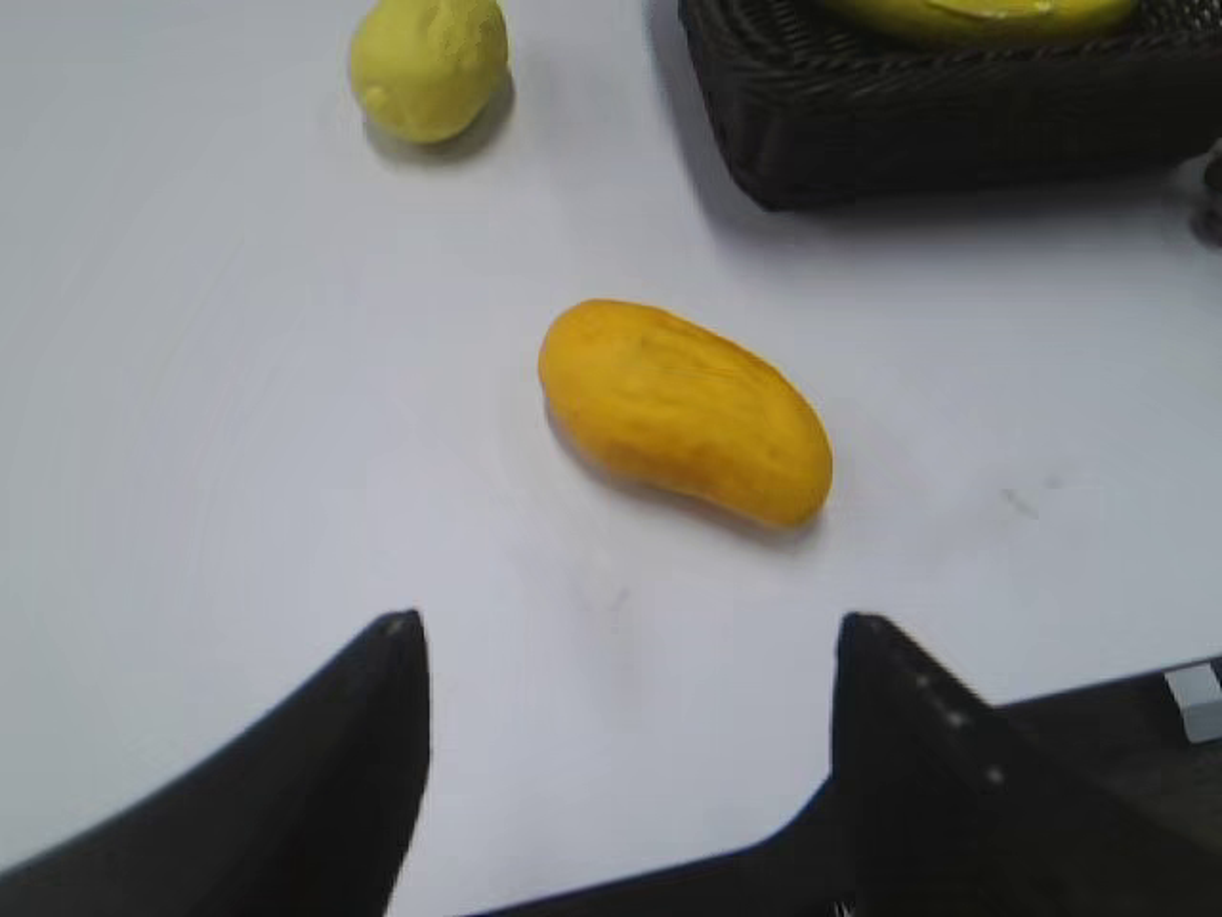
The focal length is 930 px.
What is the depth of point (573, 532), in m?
0.356
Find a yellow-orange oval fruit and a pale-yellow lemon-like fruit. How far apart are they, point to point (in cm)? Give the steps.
Yellow-orange oval fruit: at (686, 409), depth ≈ 32.8 cm
Pale-yellow lemon-like fruit: at (430, 65), depth ≈ 39.4 cm
Gap in the image plane ≈ 17.8 cm
Depth gap = 39.4 - 32.8 = 6.6 cm
Total distance = sqrt(gap in the image plane^2 + depth gap^2) = sqrt(17.8^2 + 6.6^2) = 19.0 cm
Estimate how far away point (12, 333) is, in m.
0.377
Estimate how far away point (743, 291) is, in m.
0.414
